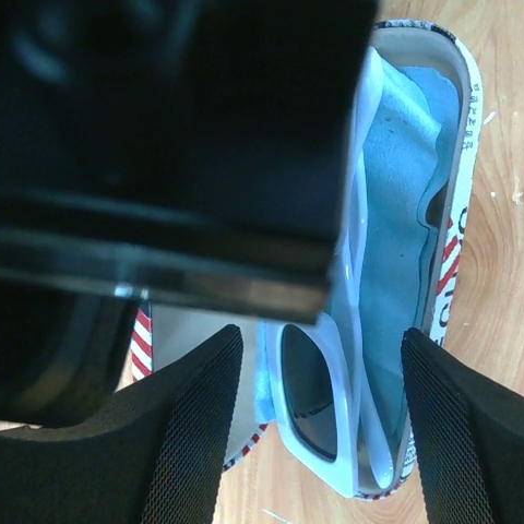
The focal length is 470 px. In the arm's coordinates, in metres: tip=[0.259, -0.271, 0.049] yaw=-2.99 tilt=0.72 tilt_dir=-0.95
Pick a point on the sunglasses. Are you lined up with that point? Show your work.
Sunglasses: pixel (319, 406)
Where the gripper would land, going straight down: (354, 292)
Error right in the image ~ 0.000 m
Error up in the image ~ -0.031 m
Image right, in the arm's axes = (cos(yaw), sin(yaw)) = (cos(-2.99), sin(-2.99)) = (-0.989, -0.151)
Image up, in the arm's axes = (-sin(yaw), cos(yaw)) = (0.151, -0.989)
Move = error right * image right + error up * image up = 0.000 * (-0.989, -0.151) + (-0.031) * (0.151, -0.989) = (-0.005, 0.031) m
New position = tip + move = (0.259, -0.271) + (-0.005, 0.031) = (0.254, -0.240) m
Length of the move = sqrt((-0.005)**2 + 0.031**2) = 0.031 m
Lined up (within 0.02 m)? 0.031 >= 0.02, so no
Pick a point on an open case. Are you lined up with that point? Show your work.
Open case: pixel (461, 164)
Where the gripper would land, going straight down: (354, 292)
Error right in the image ~ 0.040 m
Error up in the image ~ 0.051 m
Image right, in the arm's axes = (cos(yaw), sin(yaw)) = (cos(-2.99), sin(-2.99)) = (-0.989, -0.151)
Image up, in the arm's axes = (-sin(yaw), cos(yaw)) = (0.151, -0.989)
Move = error right * image right + error up * image up = 0.040 * (-0.989, -0.151) + 0.051 * (0.151, -0.989) = (-0.032, -0.056) m
New position = tip + move = (0.259, -0.271) + (-0.032, -0.056) = (0.227, -0.327) m
Length of the move = sqrt((-0.032)**2 + (-0.056)**2) = 0.064 m
Lined up (within 0.02 m)? 0.064 >= 0.02, so no
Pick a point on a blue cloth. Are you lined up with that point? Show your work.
Blue cloth: pixel (399, 186)
Where the gripper would land, going straight down: (354, 292)
Error right in the image ~ 0.022 m
Error up in the image ~ 0.043 m
Image right, in the arm's axes = (cos(yaw), sin(yaw)) = (cos(-2.99), sin(-2.99)) = (-0.989, -0.151)
Image up, in the arm's axes = (-sin(yaw), cos(yaw)) = (0.151, -0.989)
Move = error right * image right + error up * image up = 0.022 * (-0.989, -0.151) + 0.043 * (0.151, -0.989) = (-0.015, -0.046) m
New position = tip + move = (0.259, -0.271) + (-0.015, -0.046) = (0.244, -0.317) m
Length of the move = sqrt((-0.015)**2 + (-0.046)**2) = 0.048 m
Lined up (within 0.02 m)? 0.048 >= 0.02, so no
